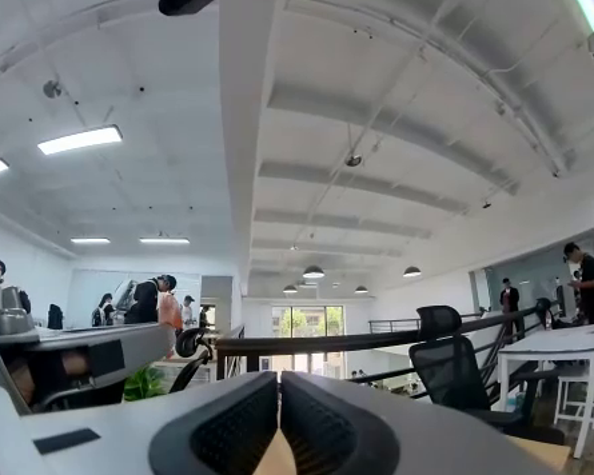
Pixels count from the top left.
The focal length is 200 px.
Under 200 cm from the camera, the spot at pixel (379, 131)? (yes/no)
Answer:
No.
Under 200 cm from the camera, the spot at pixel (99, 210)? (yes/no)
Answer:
No.
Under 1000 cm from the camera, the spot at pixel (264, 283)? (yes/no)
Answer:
Yes.
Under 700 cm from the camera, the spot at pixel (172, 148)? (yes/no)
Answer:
Yes.
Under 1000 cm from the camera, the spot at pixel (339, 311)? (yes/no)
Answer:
Yes.
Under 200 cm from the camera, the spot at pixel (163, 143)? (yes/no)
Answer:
No.
